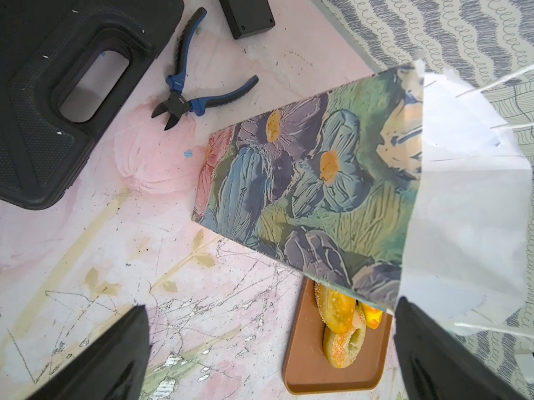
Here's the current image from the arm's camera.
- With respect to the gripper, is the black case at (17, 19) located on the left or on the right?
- Left.
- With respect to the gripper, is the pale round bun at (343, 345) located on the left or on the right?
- Right.
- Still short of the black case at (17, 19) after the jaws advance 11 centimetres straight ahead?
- Yes.
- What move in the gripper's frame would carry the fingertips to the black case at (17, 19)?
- Left: 19.1 centimetres, up: 9.9 centimetres, forward: 15.7 centimetres.
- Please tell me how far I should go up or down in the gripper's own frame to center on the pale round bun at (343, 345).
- Down: 33.3 centimetres.
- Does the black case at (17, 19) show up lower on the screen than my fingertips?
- No.
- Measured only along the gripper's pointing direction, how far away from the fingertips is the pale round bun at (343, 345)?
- Roughly 19.3 centimetres.
